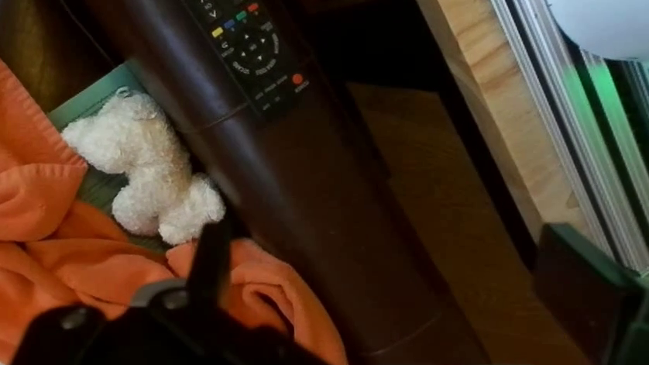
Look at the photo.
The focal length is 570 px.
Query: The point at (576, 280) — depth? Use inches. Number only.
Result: 5.7
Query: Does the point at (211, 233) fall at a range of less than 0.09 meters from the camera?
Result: no
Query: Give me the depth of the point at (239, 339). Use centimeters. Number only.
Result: 9.4
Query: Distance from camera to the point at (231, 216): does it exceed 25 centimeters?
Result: yes
